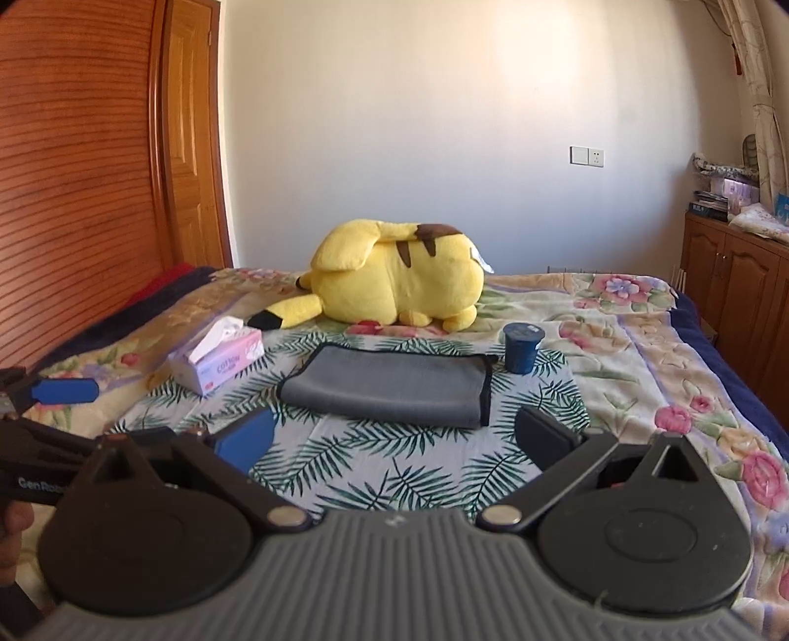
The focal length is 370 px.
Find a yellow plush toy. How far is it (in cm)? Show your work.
Pixel: (414, 274)
Edge pixels: (369, 319), (371, 220)
Apparent size = sqrt((371 - 369)^2 + (319 - 220)^2) = 99 px
Physical size ≈ 21.7 cm
Distance = focal length * physical size / apparent size = 370 * 21.7 / 99 = 81.1 cm
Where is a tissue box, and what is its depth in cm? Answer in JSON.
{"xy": [236, 352], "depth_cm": 56.7}
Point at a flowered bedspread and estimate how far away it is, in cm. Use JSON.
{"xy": [639, 379], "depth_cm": 54.0}
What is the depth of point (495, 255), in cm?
171.3
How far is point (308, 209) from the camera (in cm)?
183.3
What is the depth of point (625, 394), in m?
0.518
